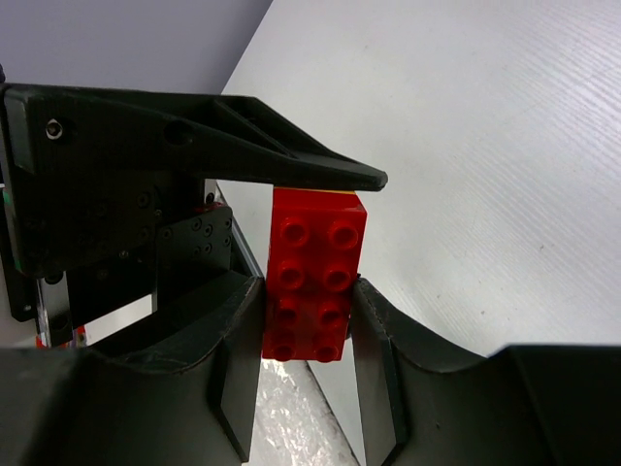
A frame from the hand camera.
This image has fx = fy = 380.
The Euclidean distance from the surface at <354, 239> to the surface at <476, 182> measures 9 inches.
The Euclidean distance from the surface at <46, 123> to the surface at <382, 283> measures 13 inches.
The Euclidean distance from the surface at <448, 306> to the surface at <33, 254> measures 12 inches.
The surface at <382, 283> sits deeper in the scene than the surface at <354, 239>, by 10 inches.
